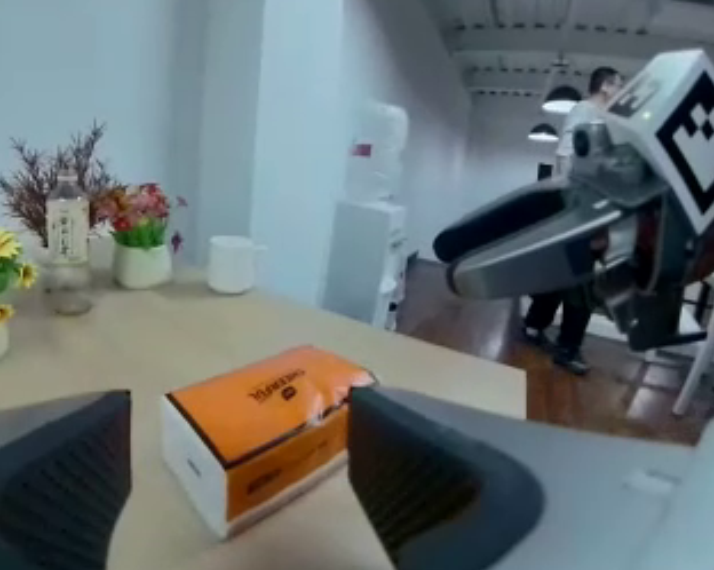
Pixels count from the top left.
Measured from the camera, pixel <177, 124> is 39.4in away.
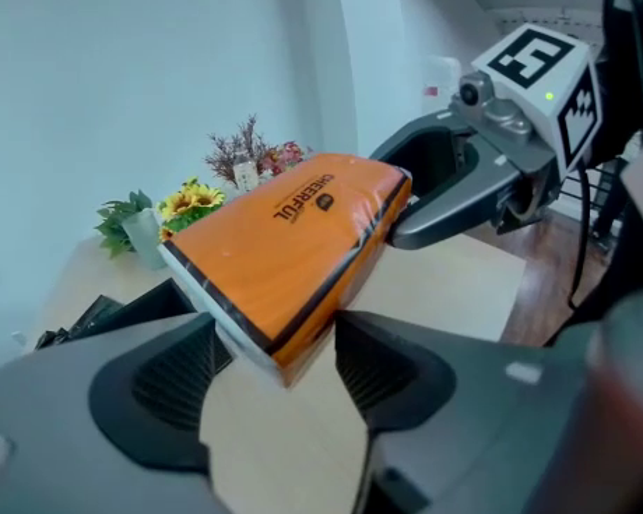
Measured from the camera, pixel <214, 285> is 3.0in away.
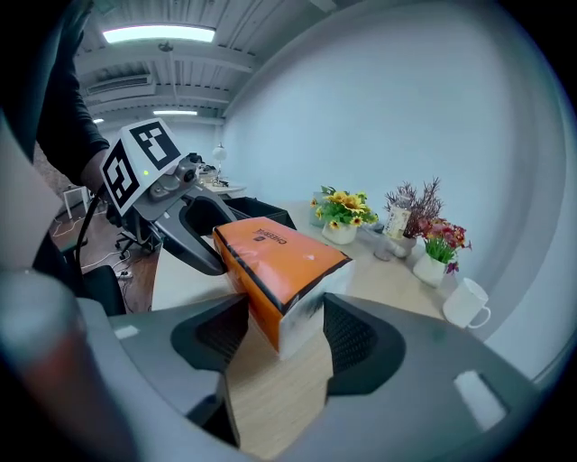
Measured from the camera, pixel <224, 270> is 5.7in away.
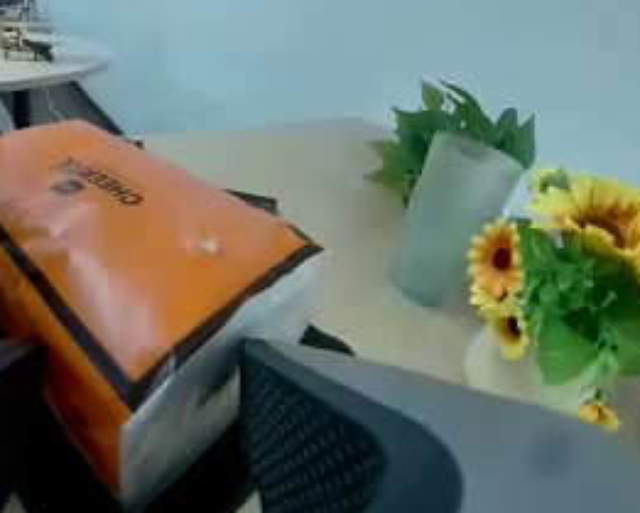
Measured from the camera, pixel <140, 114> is 71.0in away.
